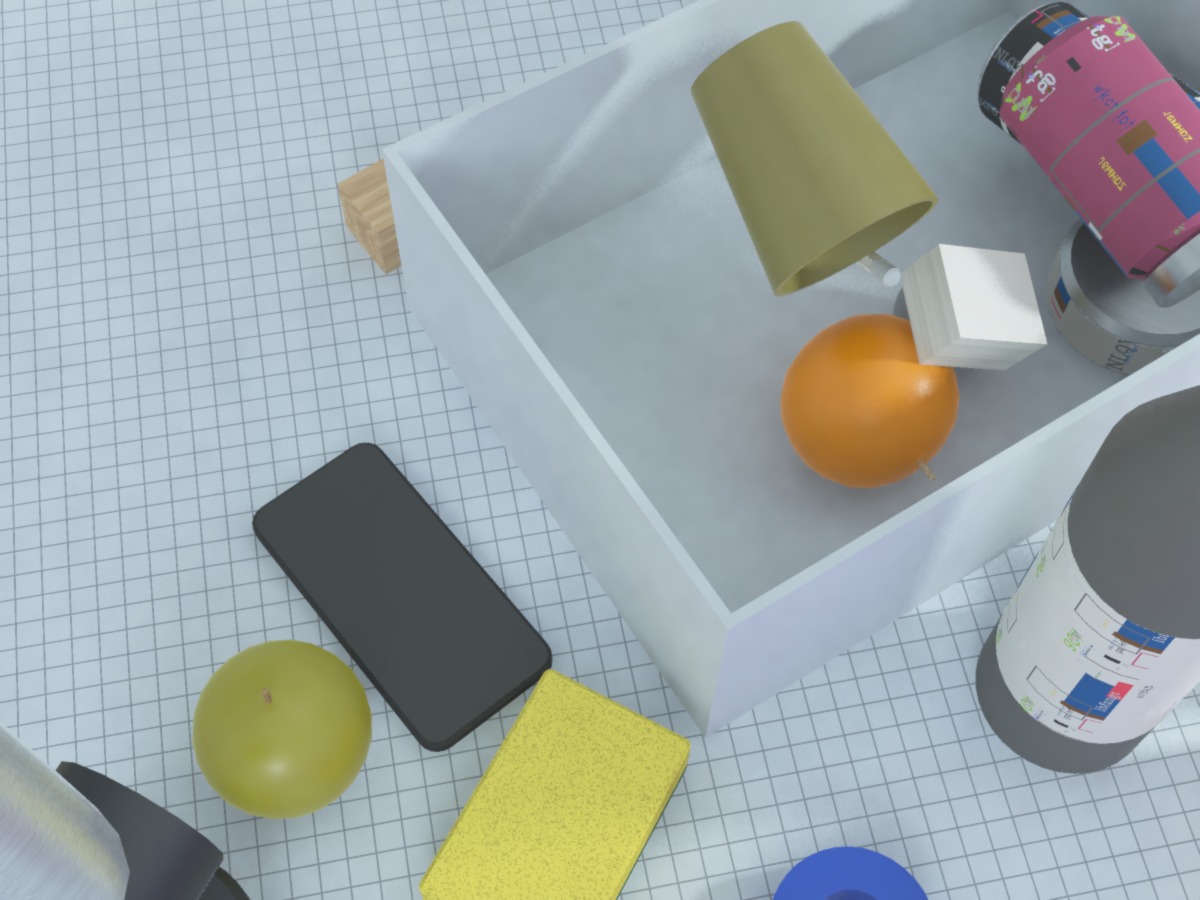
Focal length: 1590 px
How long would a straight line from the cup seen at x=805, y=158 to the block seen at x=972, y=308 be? Around 9.7 cm, point to point.
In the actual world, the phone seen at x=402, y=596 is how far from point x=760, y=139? It's about 25.0 cm.
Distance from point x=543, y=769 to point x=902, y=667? My estimate is 16.8 cm.
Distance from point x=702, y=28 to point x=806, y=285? 13.5 cm
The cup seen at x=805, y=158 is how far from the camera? Somewhere near 63.3 cm.
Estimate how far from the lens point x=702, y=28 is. Maybe 73.0 cm.
